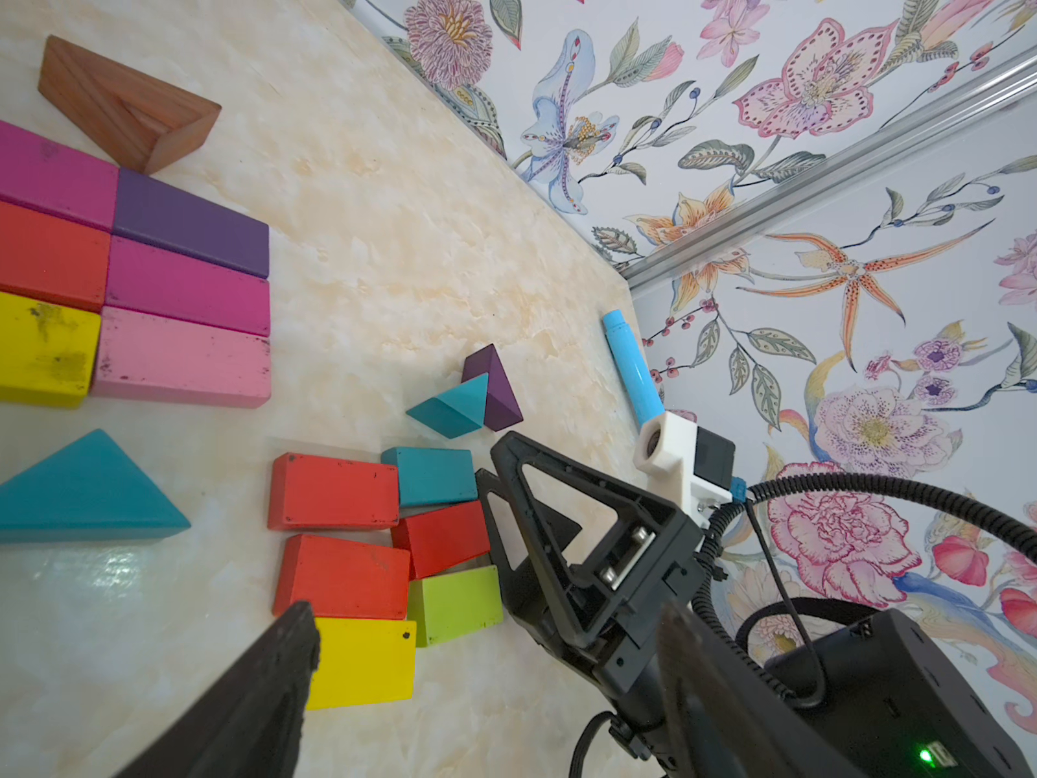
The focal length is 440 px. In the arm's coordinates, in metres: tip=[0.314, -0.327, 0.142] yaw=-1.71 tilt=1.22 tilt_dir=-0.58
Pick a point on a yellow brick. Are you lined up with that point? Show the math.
Yellow brick: at (364, 664)
Spot straight below the gripper: (233, 643)
Offset right in the image: about 0.049 m
Offset up in the image: about -0.007 m
Image right, in the arm's axes = (cos(yaw), sin(yaw)) = (cos(-1.71), sin(-1.71)) = (-0.139, -0.990)
Image up, in the arm's axes = (-sin(yaw), cos(yaw)) = (0.990, -0.139)
Move = offset right * image right + offset up * image up = 0.049 * (-0.139, -0.990) + (-0.007) * (0.990, -0.139) = (-0.014, -0.048) m
Goal = tip + move = (0.314, -0.327) + (-0.014, -0.048) = (0.300, -0.375) m
Distance to move = sqrt((-0.014)^2 + (-0.048)^2) = 0.050 m
Lined up (within 0.02 m)? 0.050 >= 0.02, so no
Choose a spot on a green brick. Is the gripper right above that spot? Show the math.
Green brick: at (455, 605)
Spot straight below the gripper: (233, 643)
Offset right in the image: about 0.102 m
Offset up in the image: about 0.017 m
Image right, in the arm's axes = (cos(yaw), sin(yaw)) = (cos(-1.71), sin(-1.71)) = (-0.139, -0.990)
Image up, in the arm's axes = (-sin(yaw), cos(yaw)) = (0.990, -0.139)
Move = offset right * image right + offset up * image up = 0.102 * (-0.139, -0.990) + 0.017 * (0.990, -0.139) = (0.003, -0.103) m
Goal = tip + move = (0.314, -0.327) + (0.003, -0.103) = (0.317, -0.430) m
Distance to move = sqrt(0.003^2 + (-0.103)^2) = 0.103 m
Lined up (within 0.02 m)? 0.103 >= 0.02, so no
